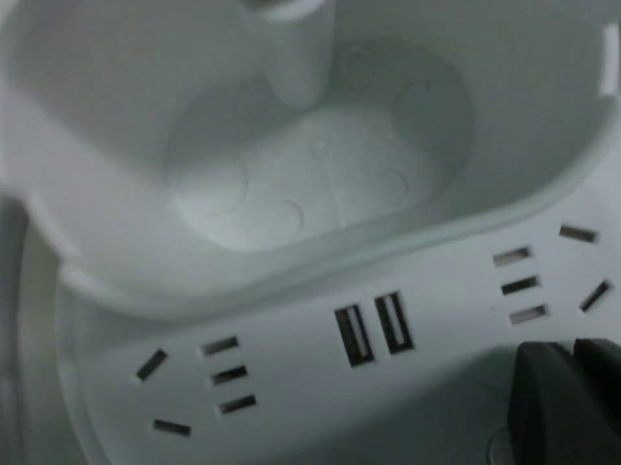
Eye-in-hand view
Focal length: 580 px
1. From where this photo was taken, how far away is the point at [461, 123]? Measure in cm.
Around 11.5 centimeters.
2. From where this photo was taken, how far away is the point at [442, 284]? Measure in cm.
Around 11.6 centimeters.
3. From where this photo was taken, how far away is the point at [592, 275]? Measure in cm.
Around 11.6 centimeters.
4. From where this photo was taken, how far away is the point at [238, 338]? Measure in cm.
Around 11.7 centimeters.
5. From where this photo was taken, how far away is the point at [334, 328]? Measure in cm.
Around 11.6 centimeters.
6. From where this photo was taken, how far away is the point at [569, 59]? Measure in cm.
Around 7.4 centimeters.
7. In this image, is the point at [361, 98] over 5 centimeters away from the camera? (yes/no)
Yes.
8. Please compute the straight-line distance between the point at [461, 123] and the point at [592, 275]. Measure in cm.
Around 4.1 centimeters.
